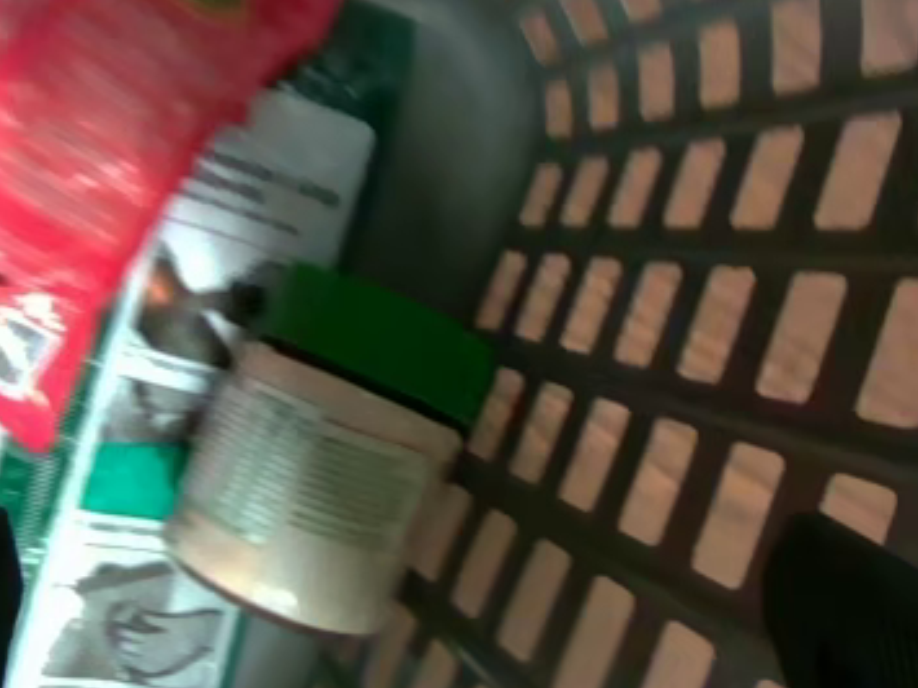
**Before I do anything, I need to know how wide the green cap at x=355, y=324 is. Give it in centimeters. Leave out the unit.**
2.5

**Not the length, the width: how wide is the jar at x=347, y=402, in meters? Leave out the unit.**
0.061

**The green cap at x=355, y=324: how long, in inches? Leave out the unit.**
2.6

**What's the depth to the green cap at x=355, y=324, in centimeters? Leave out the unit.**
21.7

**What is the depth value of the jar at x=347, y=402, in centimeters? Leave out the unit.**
20.9

